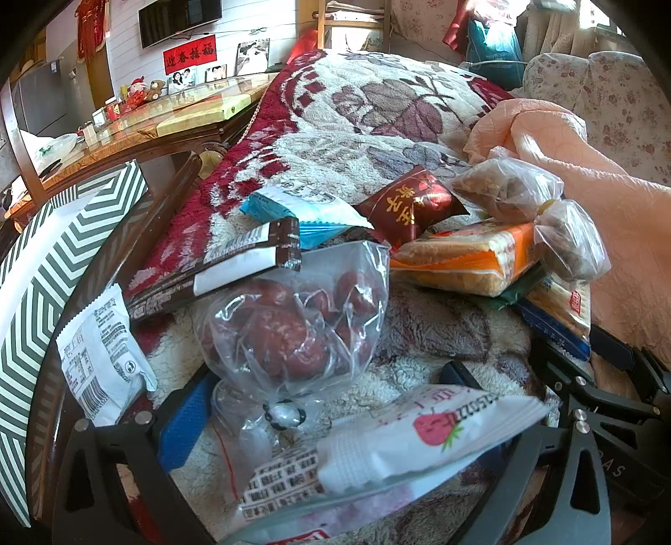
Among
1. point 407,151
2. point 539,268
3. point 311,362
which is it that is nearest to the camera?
point 311,362

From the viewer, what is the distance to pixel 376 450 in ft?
0.168

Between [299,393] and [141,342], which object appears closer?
[299,393]

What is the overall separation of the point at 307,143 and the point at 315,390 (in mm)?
269

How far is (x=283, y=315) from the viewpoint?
7.9cm

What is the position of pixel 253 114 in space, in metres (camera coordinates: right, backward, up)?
(-0.186, -0.485, 0.414)

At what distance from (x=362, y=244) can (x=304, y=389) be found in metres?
0.057

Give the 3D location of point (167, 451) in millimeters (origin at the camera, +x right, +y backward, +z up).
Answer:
(-49, -54, -48)

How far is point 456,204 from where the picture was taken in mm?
141

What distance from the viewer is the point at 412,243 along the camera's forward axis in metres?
0.118

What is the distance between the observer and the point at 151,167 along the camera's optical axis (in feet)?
0.762

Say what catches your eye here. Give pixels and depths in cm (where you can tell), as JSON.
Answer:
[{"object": "glass-topped wooden table", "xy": [159, 118]}, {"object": "blue-white packet", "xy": [302, 210], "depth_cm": 12.4}, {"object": "white strawberry packet", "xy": [420, 432], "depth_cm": 5.3}, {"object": "small white packet", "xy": [101, 356]}, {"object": "red packet", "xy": [411, 206], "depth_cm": 13.0}, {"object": "green-and-white striped box", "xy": [50, 294]}]

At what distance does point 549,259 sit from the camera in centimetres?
8.7

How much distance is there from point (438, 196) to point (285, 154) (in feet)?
0.562

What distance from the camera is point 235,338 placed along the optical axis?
7.7cm

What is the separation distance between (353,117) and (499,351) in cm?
36.3

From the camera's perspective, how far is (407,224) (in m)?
0.132
